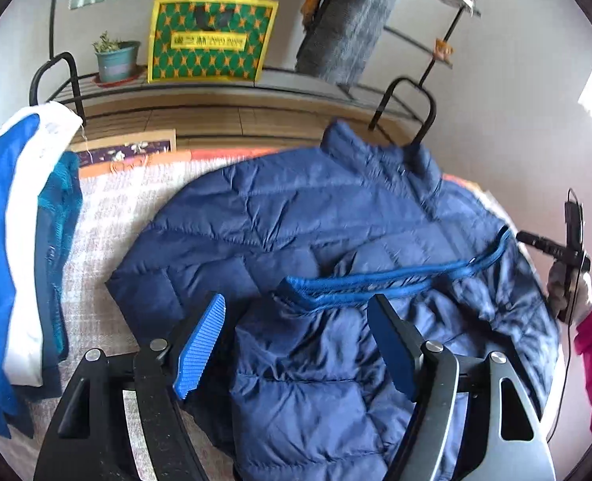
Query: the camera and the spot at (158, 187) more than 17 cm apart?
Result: Yes
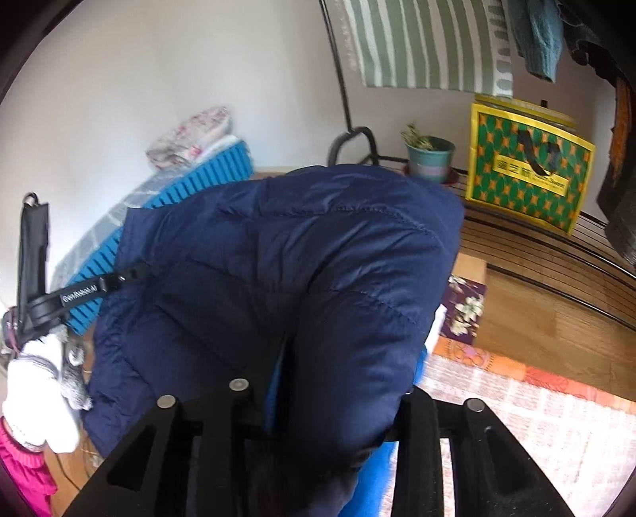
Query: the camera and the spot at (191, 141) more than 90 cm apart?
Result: Yes
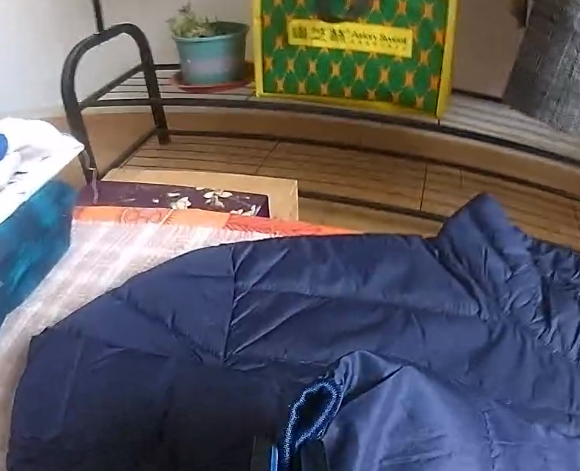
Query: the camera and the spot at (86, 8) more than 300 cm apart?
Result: No
